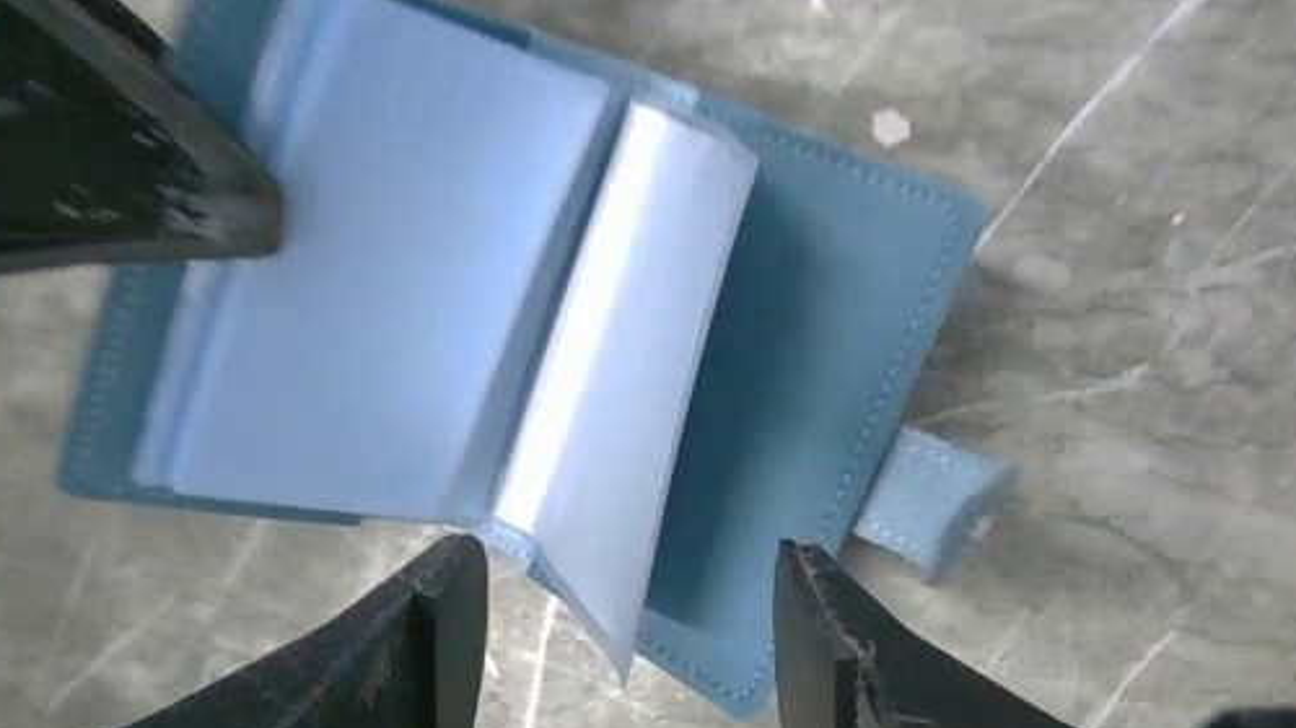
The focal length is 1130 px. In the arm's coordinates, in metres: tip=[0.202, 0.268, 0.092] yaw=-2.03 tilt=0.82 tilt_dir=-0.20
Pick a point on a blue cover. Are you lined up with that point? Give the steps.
Blue cover: pixel (859, 231)
Going straight down, the gripper lands at: (728, 503)
Gap right in the picture ≈ 0.024 m
Gap up in the picture ≈ 0.049 m
Picture right, in the arm's axes = (cos(yaw), sin(yaw)) = (cos(-2.03), sin(-2.03)) = (-0.443, -0.896)
Picture up, in the arm's axes = (-sin(yaw), cos(yaw)) = (0.896, -0.443)
Move = gap right × picture right + gap up × picture up = 0.024 × (-0.443, -0.896) + 0.049 × (0.896, -0.443) = (0.033, -0.043) m
New position = tip + move = (0.202, 0.268) + (0.033, -0.043) = (0.235, 0.225) m
Length of the move = √(0.033² + (-0.043)²) = 0.054 m
Lined up (within 0.02 m)? 0.054 ≥ 0.02, so no
